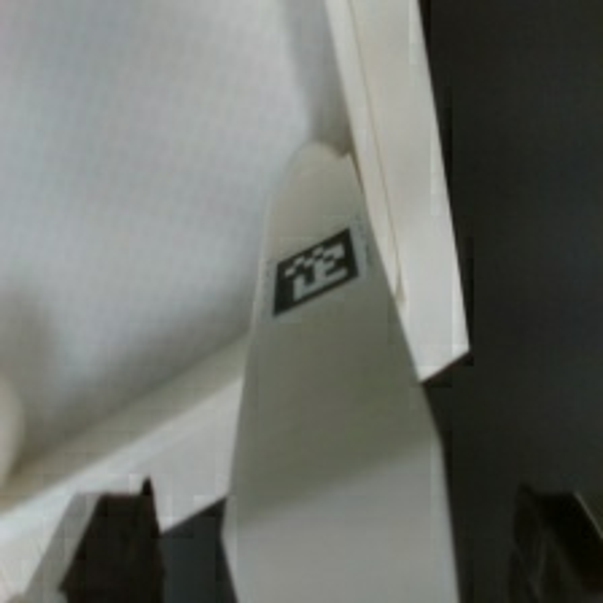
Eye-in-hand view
> Would you say the surface at (273, 270) lies more than 60 mm from where the camera is? (Y/N)
Y
> depth from camera for the surface at (292, 122)
177 mm
> depth of the surface at (275, 235)
136 mm
